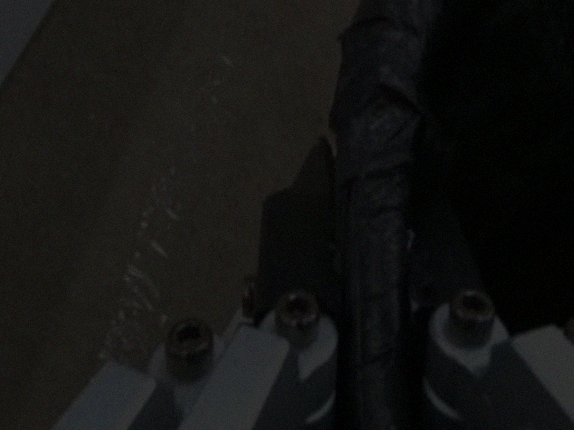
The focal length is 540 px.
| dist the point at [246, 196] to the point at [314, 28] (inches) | 9.6 |
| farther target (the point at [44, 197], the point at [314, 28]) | point at [314, 28] |
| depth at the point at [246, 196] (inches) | 23.7 |
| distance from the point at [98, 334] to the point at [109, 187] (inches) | 4.8 |
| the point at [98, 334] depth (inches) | 19.8 |
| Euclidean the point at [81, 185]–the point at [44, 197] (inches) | 1.4 |
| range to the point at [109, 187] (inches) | 22.3 |
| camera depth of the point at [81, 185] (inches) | 22.1 |
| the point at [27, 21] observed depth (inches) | 23.2 |
